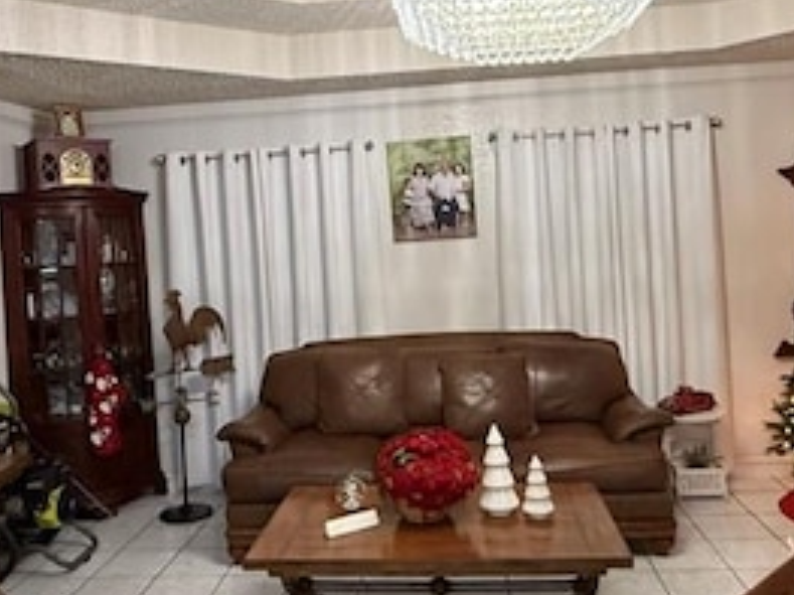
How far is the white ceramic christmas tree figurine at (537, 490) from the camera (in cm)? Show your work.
Edges: (538, 456), (530, 518)
Actual span ≈ 22.0 cm
Span in the image = √((538 − 530)² + (518 − 456)²) = 63 px
Focal length ≈ 830 px
Depth = focal length × actual span / span in the image = 830 × 22.0 / 63 = 289.8 cm
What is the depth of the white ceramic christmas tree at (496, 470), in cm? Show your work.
Edges: (489, 426), (511, 514)
Actual span ≈ 32.1 cm
Span in the image = √((511 − 489)² + (514 − 426)²) = 91 px
Depth = focal length × actual span / span in the image = 830 × 32.1 / 91 = 292.8 cm
